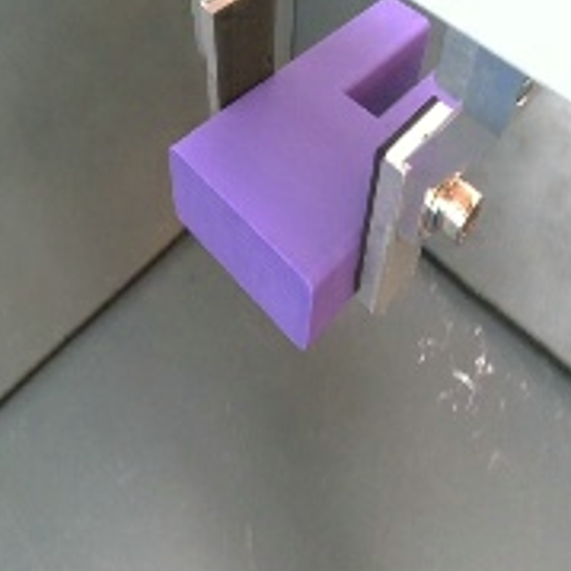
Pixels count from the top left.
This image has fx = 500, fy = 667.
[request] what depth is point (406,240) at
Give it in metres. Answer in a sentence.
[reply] In camera coordinates, point (406,240) has a depth of 0.117m.
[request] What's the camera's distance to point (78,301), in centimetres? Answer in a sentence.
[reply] From the viewpoint of this photo, point (78,301) is 28.1cm away.
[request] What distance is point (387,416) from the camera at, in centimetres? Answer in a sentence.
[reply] Seen from the camera, point (387,416) lies at a depth of 27.5cm.
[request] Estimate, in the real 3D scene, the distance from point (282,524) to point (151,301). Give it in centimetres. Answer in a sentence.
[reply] The 3D distance between point (282,524) and point (151,301) comes to 12.7cm.
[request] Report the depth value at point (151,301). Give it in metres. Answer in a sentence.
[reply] The estimated depth of point (151,301) from the camera is 0.301m.
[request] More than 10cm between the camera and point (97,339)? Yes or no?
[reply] Yes.
